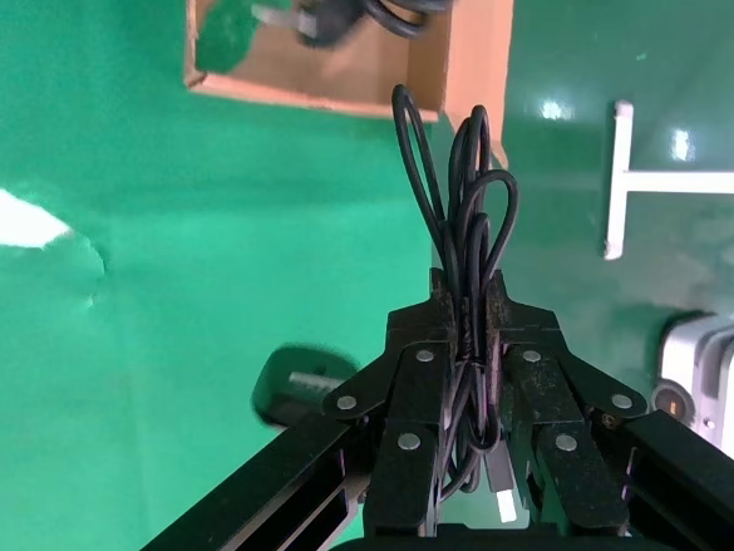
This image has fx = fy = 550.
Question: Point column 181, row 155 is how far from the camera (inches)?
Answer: 14.7

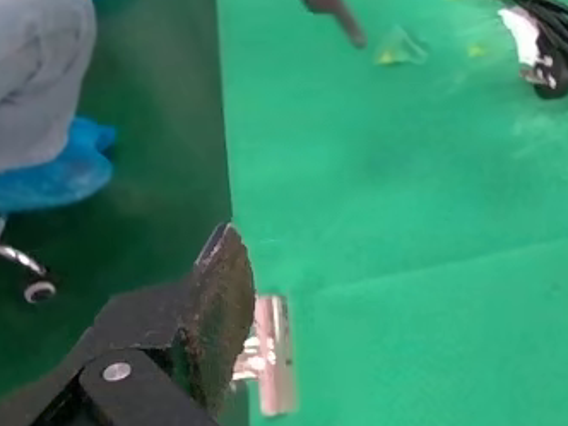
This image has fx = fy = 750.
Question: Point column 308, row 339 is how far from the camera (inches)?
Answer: 17.9

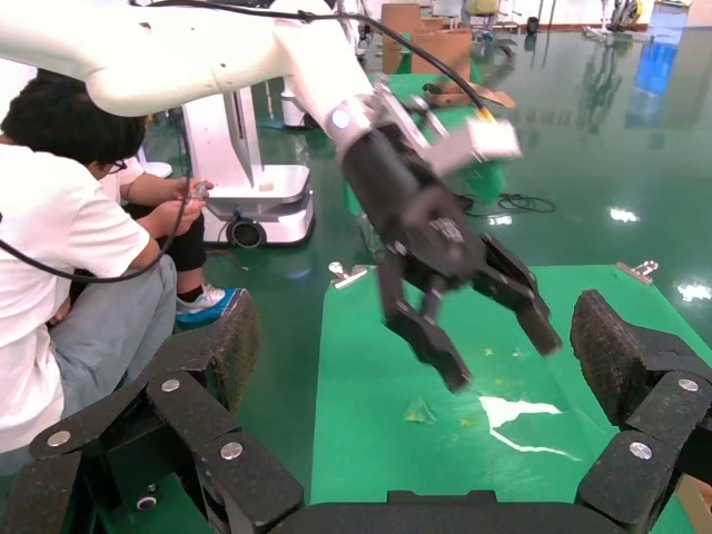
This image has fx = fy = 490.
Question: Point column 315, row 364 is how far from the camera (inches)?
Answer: 72.9

